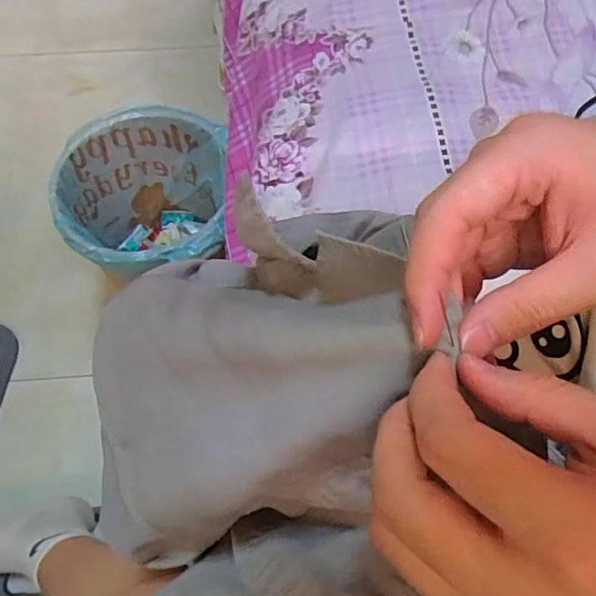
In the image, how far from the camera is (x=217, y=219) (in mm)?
726

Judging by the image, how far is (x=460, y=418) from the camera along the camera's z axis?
156 millimetres

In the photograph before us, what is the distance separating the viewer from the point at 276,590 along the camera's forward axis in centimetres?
27.8

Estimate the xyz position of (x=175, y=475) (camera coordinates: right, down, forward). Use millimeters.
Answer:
(-66, 95, 291)

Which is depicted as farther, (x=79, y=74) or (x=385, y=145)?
(x=79, y=74)

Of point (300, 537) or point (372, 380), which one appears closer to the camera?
point (372, 380)

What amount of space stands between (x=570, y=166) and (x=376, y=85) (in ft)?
1.448

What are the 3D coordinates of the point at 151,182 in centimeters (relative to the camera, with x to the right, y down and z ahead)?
(-24.3, -19.1, 91.8)

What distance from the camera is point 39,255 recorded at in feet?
3.309

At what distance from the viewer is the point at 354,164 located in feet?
1.773

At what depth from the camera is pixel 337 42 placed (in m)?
0.615

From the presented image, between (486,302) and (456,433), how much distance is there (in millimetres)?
64

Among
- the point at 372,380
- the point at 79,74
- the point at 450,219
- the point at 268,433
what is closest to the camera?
the point at 450,219

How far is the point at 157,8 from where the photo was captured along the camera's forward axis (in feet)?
4.334

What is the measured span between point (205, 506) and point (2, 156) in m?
1.058

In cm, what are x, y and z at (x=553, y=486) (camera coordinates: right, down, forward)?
(6.6, 4.9, 13.7)

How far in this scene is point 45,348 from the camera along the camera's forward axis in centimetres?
93.0

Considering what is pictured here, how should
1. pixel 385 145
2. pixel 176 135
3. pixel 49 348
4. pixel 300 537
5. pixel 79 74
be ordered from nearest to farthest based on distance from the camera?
pixel 300 537 < pixel 385 145 < pixel 176 135 < pixel 49 348 < pixel 79 74

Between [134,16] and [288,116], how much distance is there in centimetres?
92.8

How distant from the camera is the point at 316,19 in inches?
25.35

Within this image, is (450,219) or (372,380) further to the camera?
(372,380)

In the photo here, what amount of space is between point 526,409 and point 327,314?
9.4 centimetres

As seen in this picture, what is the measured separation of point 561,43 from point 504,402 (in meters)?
0.581
